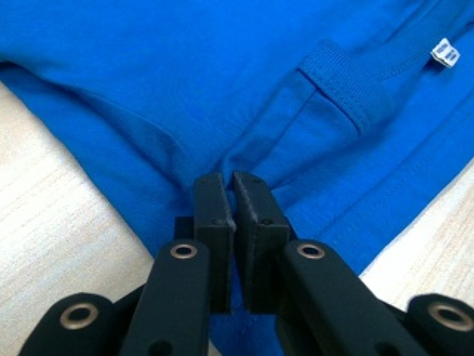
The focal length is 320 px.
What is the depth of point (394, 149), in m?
0.127
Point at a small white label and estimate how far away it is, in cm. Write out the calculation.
Pixel: (445, 52)
Endpoints: (435, 45), (454, 64)
Size in the image = sqrt((454 - 435)^2 + (64 - 45)^2) = 27 px
Physical size: about 1.3 cm
Depth = focal length * physical size / size in the image = 320 * 1.3 / 27 = 15.4 cm
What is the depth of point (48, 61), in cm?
12.1
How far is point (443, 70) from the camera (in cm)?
16.1
